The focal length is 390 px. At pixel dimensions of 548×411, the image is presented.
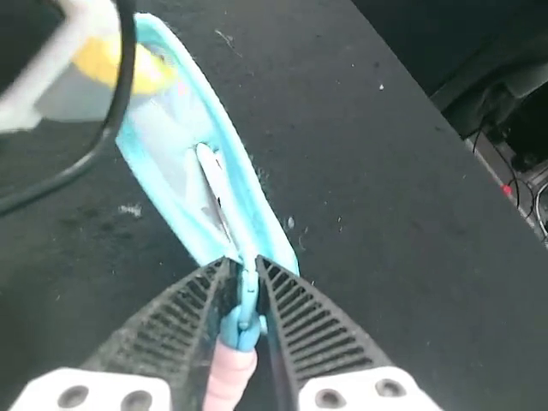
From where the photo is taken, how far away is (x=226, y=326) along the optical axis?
0.134 m

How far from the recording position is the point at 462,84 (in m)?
0.679

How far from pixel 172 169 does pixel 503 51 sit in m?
0.654

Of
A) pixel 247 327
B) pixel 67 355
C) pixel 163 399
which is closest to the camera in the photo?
pixel 163 399

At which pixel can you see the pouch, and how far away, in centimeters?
(168, 168), 15.0 centimeters

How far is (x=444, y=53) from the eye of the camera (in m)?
0.661

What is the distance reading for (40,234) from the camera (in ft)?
0.924

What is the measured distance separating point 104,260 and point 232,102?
0.608 feet

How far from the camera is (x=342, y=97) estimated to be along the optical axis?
1.366ft

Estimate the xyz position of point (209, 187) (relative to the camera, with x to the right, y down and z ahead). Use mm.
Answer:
(-23, -6, 153)

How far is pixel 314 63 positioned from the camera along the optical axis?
16.69 inches

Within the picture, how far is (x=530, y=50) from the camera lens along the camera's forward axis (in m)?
0.599

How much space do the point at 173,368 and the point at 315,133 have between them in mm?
329

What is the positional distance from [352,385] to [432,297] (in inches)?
12.32

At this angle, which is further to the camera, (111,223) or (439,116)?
(439,116)

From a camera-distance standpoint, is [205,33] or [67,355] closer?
[67,355]

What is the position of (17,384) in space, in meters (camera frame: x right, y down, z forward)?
(-0.159, 0.116, 0.244)

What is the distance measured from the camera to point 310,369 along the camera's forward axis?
86mm
